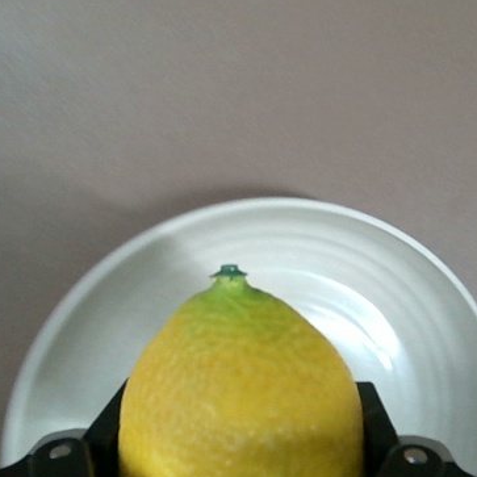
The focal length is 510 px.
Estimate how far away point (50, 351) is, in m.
0.183
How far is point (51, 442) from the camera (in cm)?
11.5
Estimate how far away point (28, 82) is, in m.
0.197
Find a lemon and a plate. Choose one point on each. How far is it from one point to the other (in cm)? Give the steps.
Lemon: pixel (239, 384), depth: about 11.2 cm
Plate: pixel (436, 312), depth: about 21.4 cm
Gap in the image plane: about 7.4 cm
Depth gap = 21.4 - 11.2 = 10.2 cm
Distance = sqrt(gap in the image plane^2 + depth gap^2) = sqrt(7.4^2 + 10.2^2) = 12.6 cm
